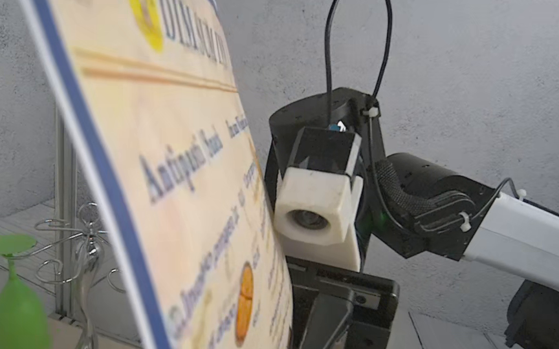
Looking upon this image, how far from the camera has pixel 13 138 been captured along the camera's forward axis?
0.71m

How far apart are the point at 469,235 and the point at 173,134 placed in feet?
1.08

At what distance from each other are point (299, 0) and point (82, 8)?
714mm

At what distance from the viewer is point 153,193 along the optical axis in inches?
2.82

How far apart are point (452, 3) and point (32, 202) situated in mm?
763

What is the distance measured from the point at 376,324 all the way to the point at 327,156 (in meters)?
0.11

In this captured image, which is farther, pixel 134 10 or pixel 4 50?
pixel 4 50

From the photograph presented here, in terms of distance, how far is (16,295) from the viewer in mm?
548

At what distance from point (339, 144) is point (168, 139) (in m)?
0.14

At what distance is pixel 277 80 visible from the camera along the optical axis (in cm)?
76.5

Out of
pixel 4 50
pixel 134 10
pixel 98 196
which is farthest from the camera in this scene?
pixel 4 50

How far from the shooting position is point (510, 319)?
1.678ft

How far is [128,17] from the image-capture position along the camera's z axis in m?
0.08

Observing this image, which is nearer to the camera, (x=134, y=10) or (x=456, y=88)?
(x=134, y=10)

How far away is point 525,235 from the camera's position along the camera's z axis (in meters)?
0.39

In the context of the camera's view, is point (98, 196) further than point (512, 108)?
No

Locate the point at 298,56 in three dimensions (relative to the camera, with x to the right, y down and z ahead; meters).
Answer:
(0.022, -0.171, 0.754)

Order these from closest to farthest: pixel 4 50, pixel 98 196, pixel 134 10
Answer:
pixel 98 196
pixel 134 10
pixel 4 50

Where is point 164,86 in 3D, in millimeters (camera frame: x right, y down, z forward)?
(-23, -16, 87)

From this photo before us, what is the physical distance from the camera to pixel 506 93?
2.384 ft

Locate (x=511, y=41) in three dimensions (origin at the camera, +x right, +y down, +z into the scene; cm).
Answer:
(30.8, -16.4, 71.2)

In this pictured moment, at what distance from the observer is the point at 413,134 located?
75.4 centimetres

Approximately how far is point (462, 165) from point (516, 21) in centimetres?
19.2
